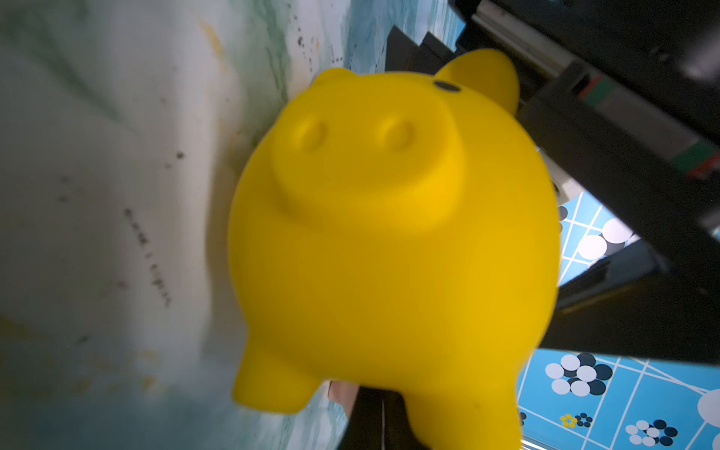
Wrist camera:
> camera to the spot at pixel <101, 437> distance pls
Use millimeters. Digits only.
61
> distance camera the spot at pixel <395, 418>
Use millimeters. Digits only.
64
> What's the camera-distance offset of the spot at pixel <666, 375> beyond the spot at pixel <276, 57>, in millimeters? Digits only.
442
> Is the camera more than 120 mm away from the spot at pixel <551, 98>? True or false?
false
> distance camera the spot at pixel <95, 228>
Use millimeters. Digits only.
51
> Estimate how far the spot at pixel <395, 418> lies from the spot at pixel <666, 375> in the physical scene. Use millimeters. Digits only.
816
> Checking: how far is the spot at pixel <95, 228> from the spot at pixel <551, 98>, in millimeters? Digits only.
107
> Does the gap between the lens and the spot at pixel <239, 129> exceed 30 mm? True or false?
true
